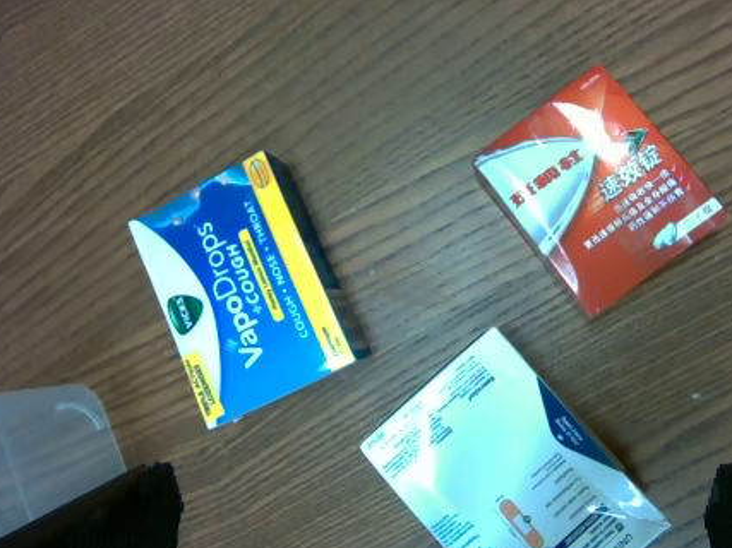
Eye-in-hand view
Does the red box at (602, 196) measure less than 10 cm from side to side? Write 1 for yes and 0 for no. 1
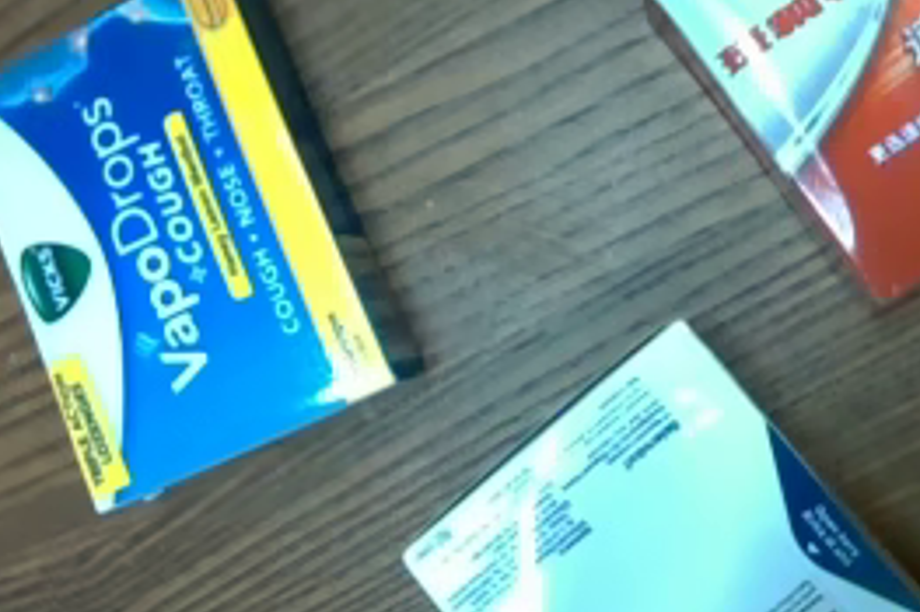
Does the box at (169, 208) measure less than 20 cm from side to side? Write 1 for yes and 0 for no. 1
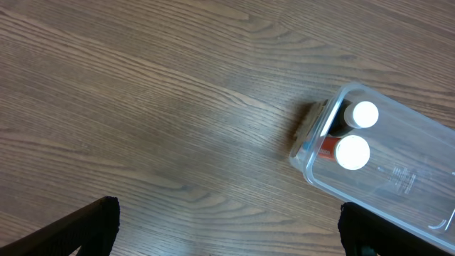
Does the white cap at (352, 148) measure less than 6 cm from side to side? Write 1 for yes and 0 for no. 1
